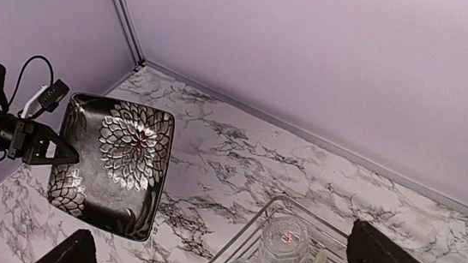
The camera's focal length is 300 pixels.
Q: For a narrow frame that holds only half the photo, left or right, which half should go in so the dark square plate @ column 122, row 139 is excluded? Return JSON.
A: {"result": "right"}
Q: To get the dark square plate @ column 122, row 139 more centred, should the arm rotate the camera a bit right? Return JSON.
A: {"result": "no"}
